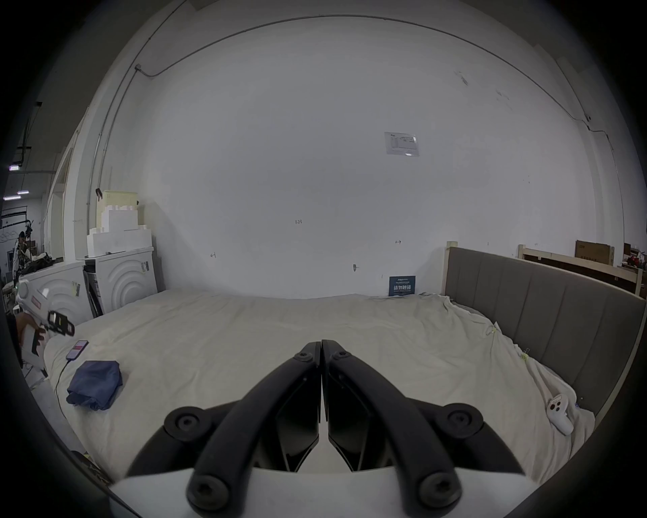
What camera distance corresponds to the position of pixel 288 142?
1062 millimetres

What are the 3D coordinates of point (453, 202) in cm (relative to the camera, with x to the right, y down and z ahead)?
(85.3, -37.8, 104.2)

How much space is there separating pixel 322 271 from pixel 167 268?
132.6cm

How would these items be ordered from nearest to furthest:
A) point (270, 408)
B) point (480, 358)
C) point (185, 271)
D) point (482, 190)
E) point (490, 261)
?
point (270, 408) → point (480, 358) → point (490, 261) → point (482, 190) → point (185, 271)

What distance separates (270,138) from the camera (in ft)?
3.49

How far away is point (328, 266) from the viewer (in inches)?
45.78

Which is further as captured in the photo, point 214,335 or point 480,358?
point 214,335

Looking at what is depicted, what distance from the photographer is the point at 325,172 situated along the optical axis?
42.62 inches

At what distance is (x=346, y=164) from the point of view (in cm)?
106.6

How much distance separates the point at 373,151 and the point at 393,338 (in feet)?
3.42

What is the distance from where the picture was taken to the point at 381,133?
101.6 cm

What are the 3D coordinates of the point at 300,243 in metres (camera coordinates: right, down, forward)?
(-0.143, -0.096, 1.155)

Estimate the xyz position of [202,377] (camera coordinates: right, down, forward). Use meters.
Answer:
(-0.351, 0.340, 0.408)

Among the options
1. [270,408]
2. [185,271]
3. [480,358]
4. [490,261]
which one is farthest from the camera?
[185,271]

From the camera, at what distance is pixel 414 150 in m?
1.01

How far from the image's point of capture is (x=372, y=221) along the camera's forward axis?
1.11 m

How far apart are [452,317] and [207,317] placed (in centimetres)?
113.3

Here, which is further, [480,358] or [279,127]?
[279,127]

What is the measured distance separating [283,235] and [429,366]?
101.3cm

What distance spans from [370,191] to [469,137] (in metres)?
0.95

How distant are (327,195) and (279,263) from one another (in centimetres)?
51.3

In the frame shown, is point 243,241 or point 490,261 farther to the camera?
point 243,241

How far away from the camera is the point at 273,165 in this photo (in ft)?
3.58
